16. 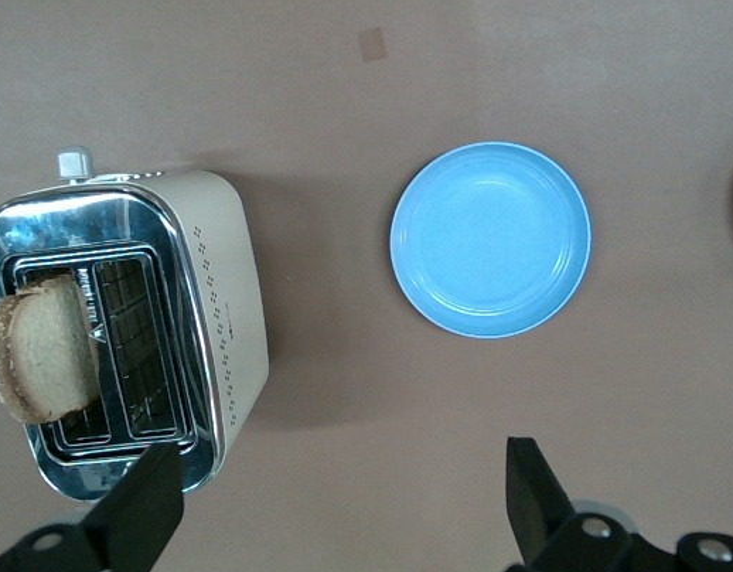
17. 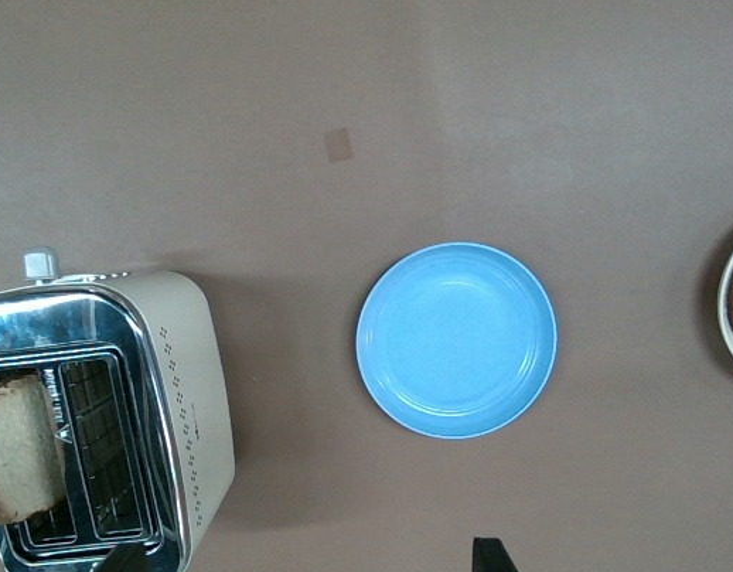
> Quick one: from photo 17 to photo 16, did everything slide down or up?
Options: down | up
up
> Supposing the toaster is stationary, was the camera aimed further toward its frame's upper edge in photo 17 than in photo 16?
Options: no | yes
yes
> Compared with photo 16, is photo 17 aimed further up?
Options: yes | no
yes
